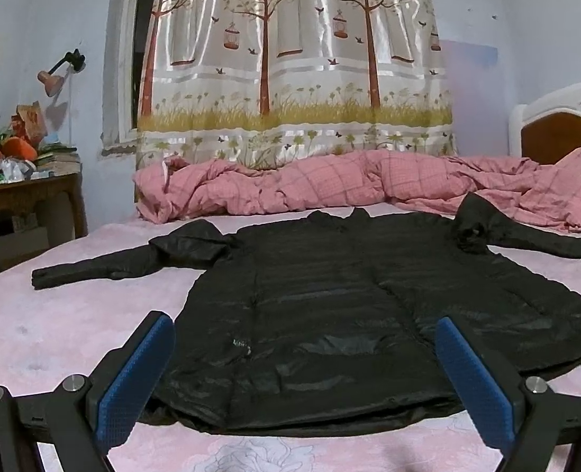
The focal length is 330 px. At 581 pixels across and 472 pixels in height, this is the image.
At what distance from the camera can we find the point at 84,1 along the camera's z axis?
126.9 centimetres

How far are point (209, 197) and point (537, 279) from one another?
1.038 m

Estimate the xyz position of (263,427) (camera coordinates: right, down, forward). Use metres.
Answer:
(-0.022, 0.145, 0.215)

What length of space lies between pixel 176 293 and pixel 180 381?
0.885ft

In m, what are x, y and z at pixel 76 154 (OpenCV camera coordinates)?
(-1.178, -0.429, 1.460)

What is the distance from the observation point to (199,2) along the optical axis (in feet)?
4.084

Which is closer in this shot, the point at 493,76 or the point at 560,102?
the point at 560,102

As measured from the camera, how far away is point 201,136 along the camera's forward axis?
140.7cm

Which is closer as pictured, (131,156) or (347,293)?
(347,293)

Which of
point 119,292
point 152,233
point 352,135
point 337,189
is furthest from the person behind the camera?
point 352,135

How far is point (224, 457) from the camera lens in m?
0.191

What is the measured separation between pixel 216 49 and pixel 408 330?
1.498m

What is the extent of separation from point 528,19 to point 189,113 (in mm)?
1922

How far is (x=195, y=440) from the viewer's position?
0.206m

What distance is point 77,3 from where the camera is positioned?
126.4cm

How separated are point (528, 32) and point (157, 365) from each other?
82.99 inches

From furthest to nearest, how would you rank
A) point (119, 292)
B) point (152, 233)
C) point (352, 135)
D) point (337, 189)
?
point (352, 135) > point (337, 189) > point (152, 233) > point (119, 292)

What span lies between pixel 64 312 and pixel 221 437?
1.206 ft

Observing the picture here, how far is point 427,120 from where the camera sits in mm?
1437

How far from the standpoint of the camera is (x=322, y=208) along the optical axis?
1.200 meters

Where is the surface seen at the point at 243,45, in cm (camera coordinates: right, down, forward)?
(-24.3, -94.0, 140.3)

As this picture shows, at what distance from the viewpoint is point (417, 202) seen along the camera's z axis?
108.6cm
